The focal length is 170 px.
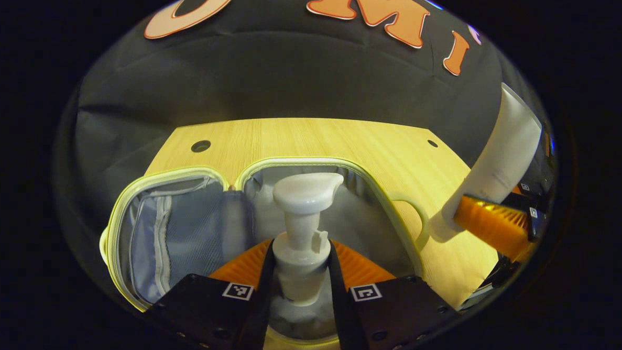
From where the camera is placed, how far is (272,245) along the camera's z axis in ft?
0.38

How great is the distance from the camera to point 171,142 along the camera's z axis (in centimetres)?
38.0

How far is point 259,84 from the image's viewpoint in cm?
37.9

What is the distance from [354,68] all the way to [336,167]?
361 mm

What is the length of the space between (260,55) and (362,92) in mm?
344

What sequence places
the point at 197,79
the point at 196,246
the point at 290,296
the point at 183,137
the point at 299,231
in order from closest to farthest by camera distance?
the point at 299,231
the point at 290,296
the point at 196,246
the point at 197,79
the point at 183,137

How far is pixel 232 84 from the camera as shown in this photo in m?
0.35

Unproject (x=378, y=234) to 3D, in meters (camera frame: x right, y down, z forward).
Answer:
(0.106, 0.106, 0.234)

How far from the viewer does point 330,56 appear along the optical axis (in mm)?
342

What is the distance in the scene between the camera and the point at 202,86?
12.77 inches

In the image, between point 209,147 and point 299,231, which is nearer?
point 299,231

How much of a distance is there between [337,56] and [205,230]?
20.78 inches

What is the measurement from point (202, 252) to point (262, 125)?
44.3 cm

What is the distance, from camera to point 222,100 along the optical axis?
0.39m

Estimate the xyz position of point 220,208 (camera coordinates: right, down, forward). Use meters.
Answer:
(-0.126, 0.053, 0.207)

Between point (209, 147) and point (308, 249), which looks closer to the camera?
point (308, 249)

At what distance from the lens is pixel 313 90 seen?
1.444 feet
